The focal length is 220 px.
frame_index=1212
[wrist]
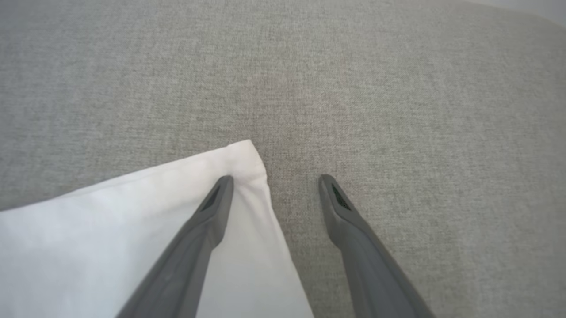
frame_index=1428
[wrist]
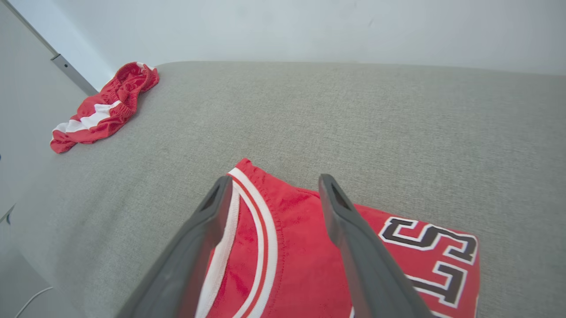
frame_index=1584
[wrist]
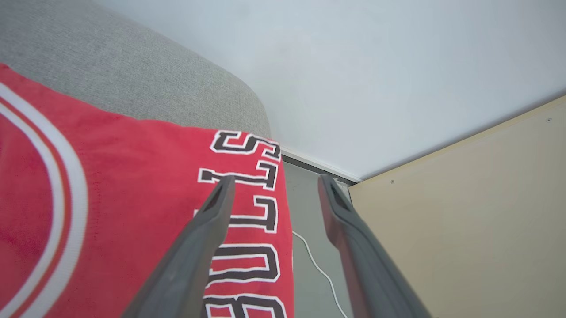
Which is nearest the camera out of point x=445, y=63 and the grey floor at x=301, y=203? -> point x=445, y=63
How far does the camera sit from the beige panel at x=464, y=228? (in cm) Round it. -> 72
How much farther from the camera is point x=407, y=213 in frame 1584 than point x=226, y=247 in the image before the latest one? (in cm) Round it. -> 67
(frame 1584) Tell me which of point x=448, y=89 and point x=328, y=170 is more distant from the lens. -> point x=328, y=170
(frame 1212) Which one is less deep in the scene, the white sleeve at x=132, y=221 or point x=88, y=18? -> white sleeve at x=132, y=221
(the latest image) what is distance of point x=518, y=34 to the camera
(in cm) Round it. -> 45
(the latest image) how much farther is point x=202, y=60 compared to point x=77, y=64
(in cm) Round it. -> 13
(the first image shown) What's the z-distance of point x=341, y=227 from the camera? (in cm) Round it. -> 8
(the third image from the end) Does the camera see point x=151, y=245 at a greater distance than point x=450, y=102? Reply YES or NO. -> NO
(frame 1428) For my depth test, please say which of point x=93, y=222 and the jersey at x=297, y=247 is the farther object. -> point x=93, y=222
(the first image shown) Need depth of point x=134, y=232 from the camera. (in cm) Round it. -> 9
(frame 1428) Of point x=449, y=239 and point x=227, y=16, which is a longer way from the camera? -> point x=227, y=16
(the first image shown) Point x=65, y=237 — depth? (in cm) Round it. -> 9
